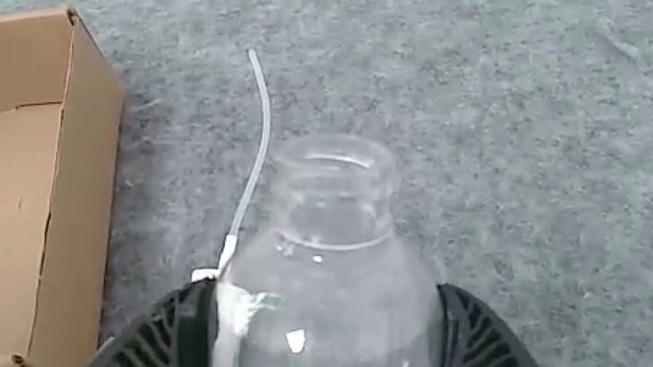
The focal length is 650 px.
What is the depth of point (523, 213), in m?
0.257
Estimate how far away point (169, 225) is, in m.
0.274
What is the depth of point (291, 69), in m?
0.315
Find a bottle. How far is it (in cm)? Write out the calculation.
Pixel: (327, 347)
Opposite edges: (216, 338), (438, 338)
Size in pixels = 438 - 216 = 222 px
Real size: about 4.4 cm
Depth = focal length * real size / size in pixels = 650 * 4.4 / 222 = 12.9 cm
